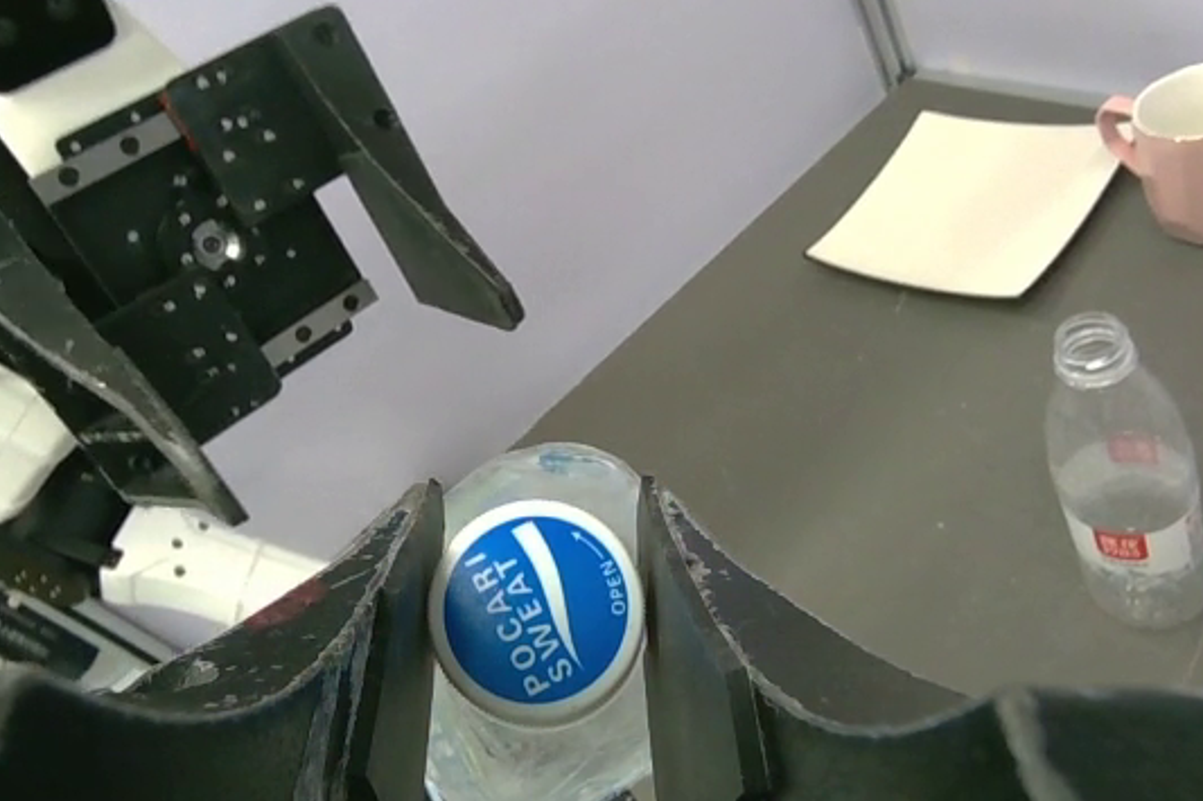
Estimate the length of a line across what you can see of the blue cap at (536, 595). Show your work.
True span: about 2.9 cm
Edges: (536, 502), (536, 723)
Apparent span = 723 - 502 = 221 px
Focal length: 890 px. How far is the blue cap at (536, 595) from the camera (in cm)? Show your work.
Distance = focal length * true span / apparent span = 890 * 2.9 / 221 = 11.7 cm
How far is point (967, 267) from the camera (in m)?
0.741
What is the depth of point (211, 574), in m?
0.574
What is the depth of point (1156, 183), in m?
0.632
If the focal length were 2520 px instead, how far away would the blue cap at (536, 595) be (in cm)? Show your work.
Distance = focal length * true span / apparent span = 2520 * 2.9 / 221 = 33.1 cm
